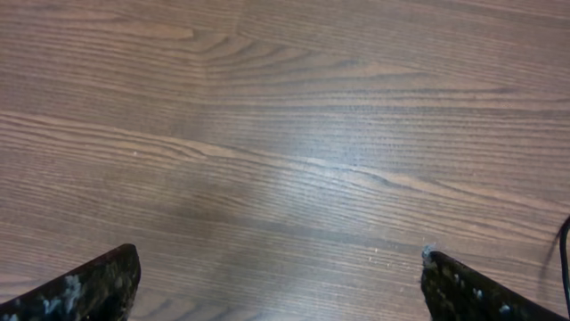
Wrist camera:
Seen from the camera, pixel (x=33, y=150) lies at a depth of 30.0 cm.
The z-distance from the camera to pixel (x=341, y=169) is 31.2 cm.
Pixel (x=138, y=43) lies at roughly 31.7 cm from the camera.
Along the camera's viewing axis, pixel (x=555, y=267) is 31.2 cm out.
As the crow flies, pixel (x=84, y=14) to pixel (x=93, y=153) is 15.7 cm.
From pixel (x=33, y=150) to pixel (x=138, y=43) it is 15.7 cm.
Pixel (x=84, y=14) appears at a camera distance of 31.7 cm.
Pixel (x=93, y=153) is at a depth of 30.2 cm.
